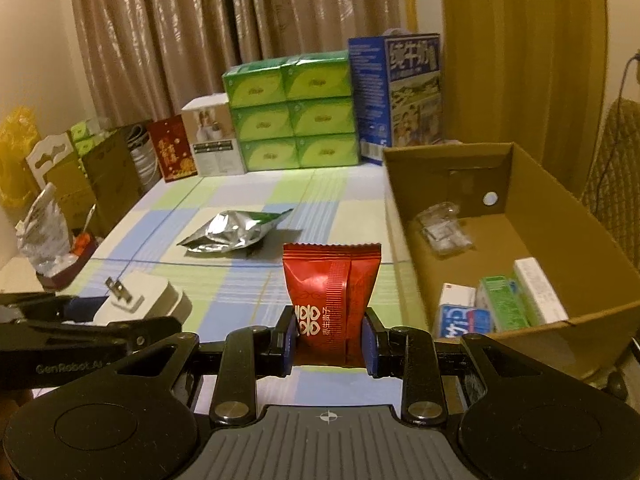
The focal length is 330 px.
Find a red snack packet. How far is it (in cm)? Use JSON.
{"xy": [329, 281], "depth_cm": 13.7}
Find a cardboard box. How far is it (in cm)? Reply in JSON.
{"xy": [396, 75], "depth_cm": 59.4}
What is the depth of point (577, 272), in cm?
30.3
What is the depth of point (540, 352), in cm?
19.5
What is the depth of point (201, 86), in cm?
155.6
